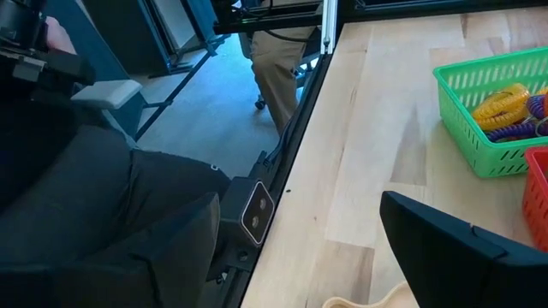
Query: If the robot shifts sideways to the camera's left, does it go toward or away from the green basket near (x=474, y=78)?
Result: away from
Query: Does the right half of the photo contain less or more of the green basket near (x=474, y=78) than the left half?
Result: more
